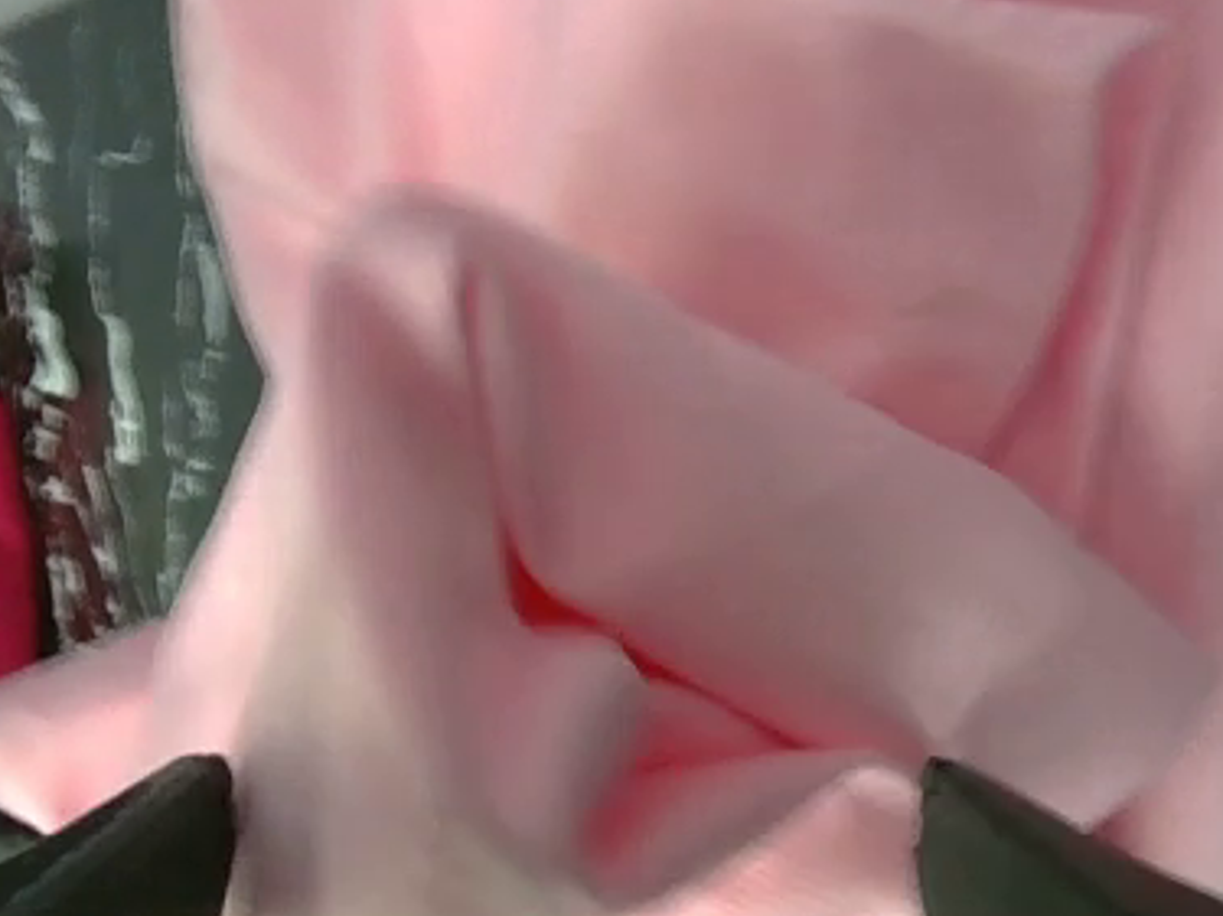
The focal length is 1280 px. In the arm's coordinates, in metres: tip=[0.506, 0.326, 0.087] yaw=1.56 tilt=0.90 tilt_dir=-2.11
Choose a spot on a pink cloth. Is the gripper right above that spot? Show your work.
Pink cloth: pixel (777, 226)
Where the gripper would land: (568, 779)
Error right in the image ≈ -0.018 m (measured parallel to the ground, though from here the point appears right of the landing spot)
Error up in the image ≈ 0.054 m
Image right, in the arm's axes = (cos(yaw), sin(yaw)) = (cos(1.56), sin(1.56)) = (0.011, 1.000)
Image up, in the arm's axes = (-sin(yaw), cos(yaw)) = (-1.000, 0.011)
Move = error right × image right + error up × image up = -0.018 × (0.011, 1.000) + 0.054 × (-1.000, 0.011) = (-0.054, -0.017) m
New position = tip + move = (0.506, 0.326) + (-0.054, -0.017) = (0.452, 0.309) m
Distance to move = √((-0.054)² + (-0.017)²) = 0.057 m
Lined up (within 0.02 m)? 0.057 ≥ 0.02, so no
